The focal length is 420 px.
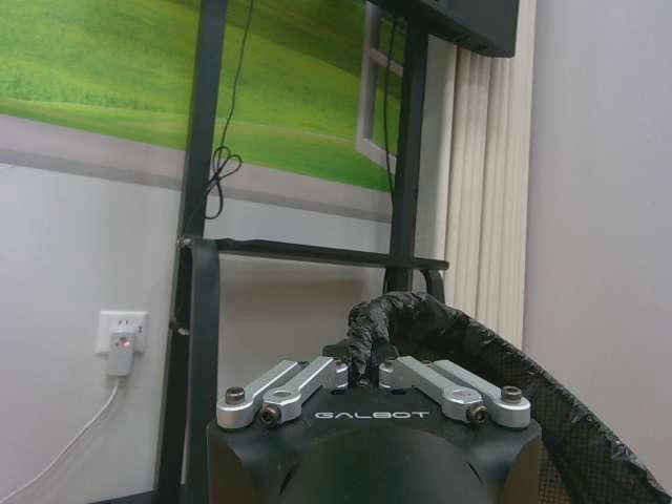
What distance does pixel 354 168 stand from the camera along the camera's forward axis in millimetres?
1096

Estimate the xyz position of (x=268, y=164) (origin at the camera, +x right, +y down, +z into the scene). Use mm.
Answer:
(-158, -217, 971)

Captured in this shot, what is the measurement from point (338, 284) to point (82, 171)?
2.018 feet

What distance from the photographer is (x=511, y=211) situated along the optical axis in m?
1.205

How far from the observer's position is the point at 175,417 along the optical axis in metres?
0.747

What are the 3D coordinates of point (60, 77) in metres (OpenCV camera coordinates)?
(-0.507, -0.331, 0.758)

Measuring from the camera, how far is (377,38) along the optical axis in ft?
3.696

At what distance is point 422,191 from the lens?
1.135 m

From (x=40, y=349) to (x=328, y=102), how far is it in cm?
82.0

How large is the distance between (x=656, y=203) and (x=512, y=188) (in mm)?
344

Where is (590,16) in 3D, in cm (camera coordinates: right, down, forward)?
(72.4, -68.4, 116.6)

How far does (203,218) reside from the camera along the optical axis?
0.757 m

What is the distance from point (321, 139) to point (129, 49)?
17.77 inches

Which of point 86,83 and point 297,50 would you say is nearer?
point 86,83

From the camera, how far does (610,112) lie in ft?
3.624

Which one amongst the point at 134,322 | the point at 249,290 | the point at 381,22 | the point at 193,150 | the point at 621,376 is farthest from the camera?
the point at 381,22

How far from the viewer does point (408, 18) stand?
0.953m

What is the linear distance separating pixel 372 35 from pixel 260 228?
0.620 metres

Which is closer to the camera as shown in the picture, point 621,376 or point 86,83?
point 86,83

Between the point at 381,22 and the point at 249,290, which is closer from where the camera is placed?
the point at 249,290

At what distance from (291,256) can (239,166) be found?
322mm

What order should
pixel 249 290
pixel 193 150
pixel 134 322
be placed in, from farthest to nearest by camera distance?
1. pixel 249 290
2. pixel 134 322
3. pixel 193 150

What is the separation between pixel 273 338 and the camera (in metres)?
0.985
